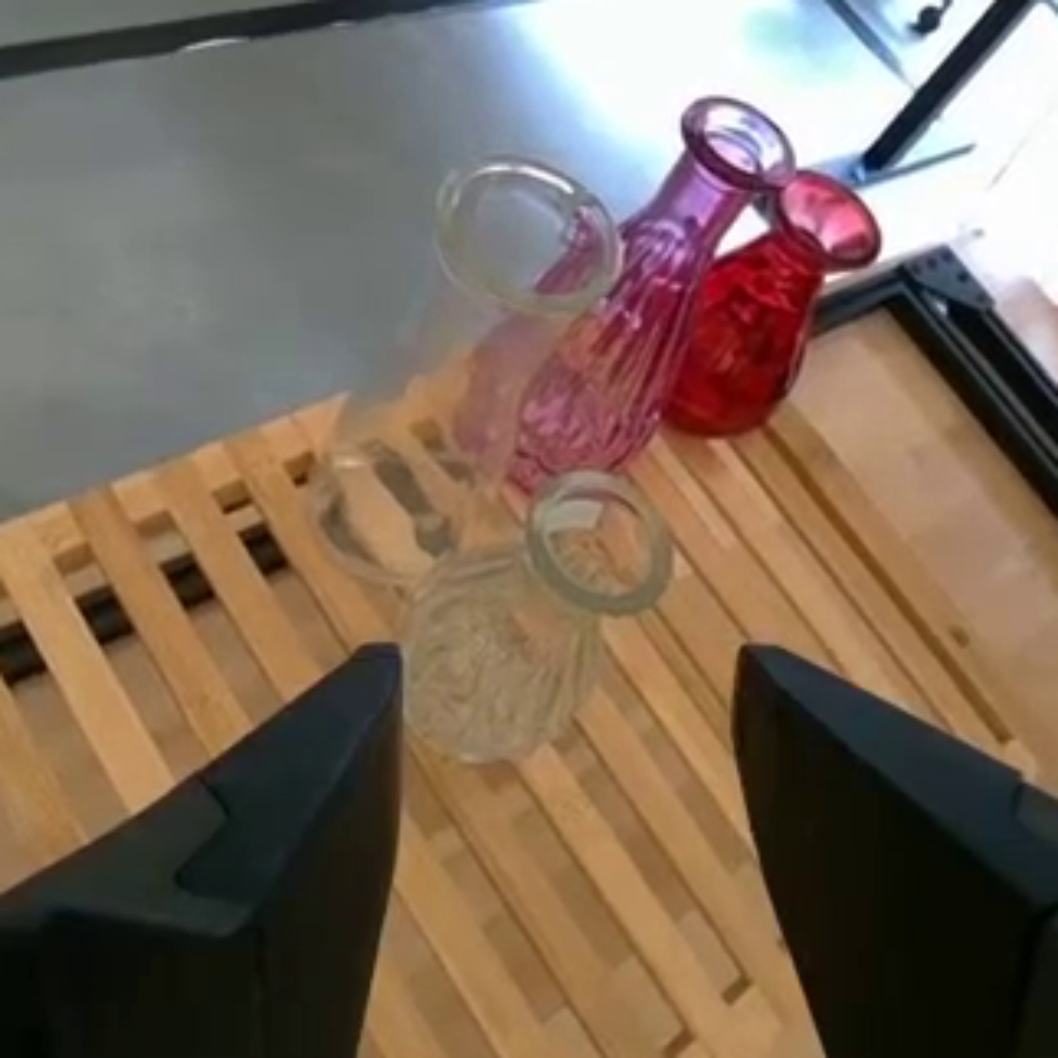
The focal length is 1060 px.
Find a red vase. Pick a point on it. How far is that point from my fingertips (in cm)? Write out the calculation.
Where the fingertips would meet: at (566, 687), depth ≈ 11.0 cm
Red vase: at (755, 312), depth ≈ 39.2 cm
Ahead = object depth - fingertip depth = 39.2 - 11.0 = 28.2 cm
Right of the fingertips ≈ 9.6 cm
Down from the fingertips ≈ -8.9 cm
Straight-line distance = √(ahead² + right² + down²) = √(28.2² + 9.6² + (-8.9)²) = 31.1 cm
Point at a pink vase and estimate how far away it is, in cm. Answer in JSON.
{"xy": [601, 391], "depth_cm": 36.2}
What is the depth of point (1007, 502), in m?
0.731
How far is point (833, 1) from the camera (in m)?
2.868
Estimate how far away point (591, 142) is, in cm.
220.5
